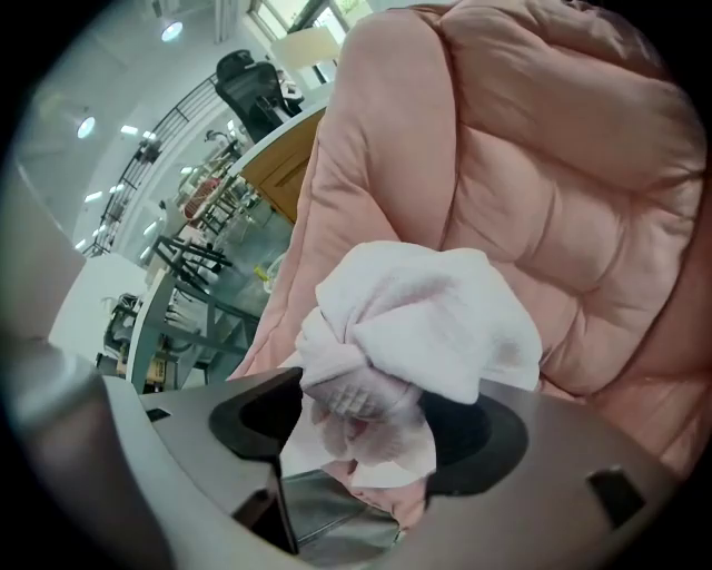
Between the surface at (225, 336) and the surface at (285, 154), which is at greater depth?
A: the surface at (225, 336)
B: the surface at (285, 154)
A: the surface at (225, 336)
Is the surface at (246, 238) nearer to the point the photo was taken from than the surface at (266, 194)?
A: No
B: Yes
A: No
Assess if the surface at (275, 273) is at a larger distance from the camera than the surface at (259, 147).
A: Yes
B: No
A: Yes
